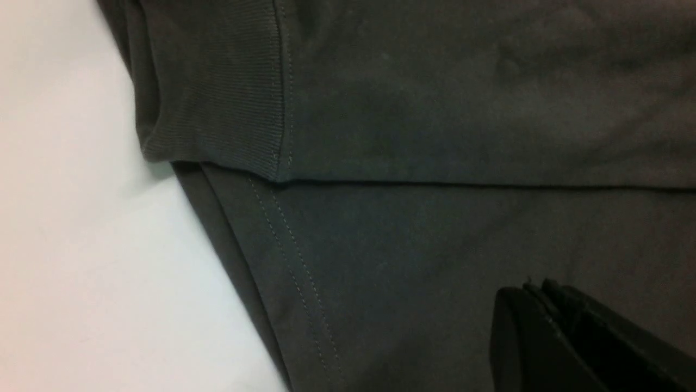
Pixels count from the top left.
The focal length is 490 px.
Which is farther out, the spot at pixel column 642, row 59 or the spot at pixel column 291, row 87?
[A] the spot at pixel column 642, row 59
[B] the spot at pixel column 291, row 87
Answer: A
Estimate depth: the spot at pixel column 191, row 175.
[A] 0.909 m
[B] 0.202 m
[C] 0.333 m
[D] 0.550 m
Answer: B
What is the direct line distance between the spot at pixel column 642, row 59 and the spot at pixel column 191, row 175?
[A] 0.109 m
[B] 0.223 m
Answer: B
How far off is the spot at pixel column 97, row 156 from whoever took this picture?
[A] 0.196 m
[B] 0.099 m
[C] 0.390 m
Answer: A
